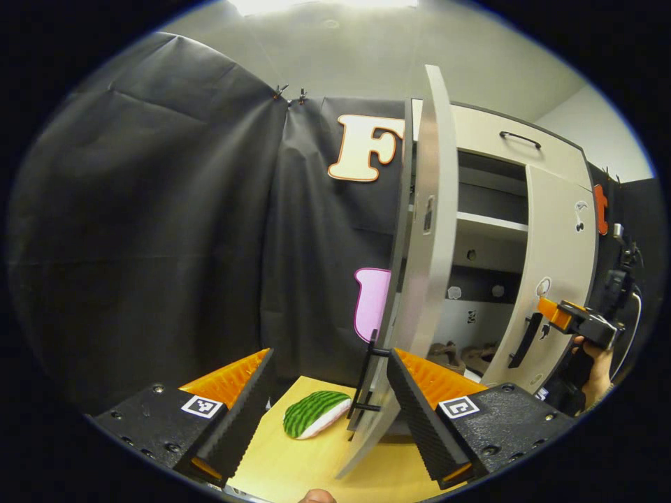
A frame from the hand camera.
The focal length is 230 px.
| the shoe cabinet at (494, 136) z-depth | 32 centimetres |
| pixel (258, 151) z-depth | 61 centimetres |
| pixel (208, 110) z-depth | 39 centimetres |
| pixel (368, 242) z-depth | 71 centimetres |
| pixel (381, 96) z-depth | 71 centimetres |
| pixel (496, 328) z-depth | 56 centimetres |
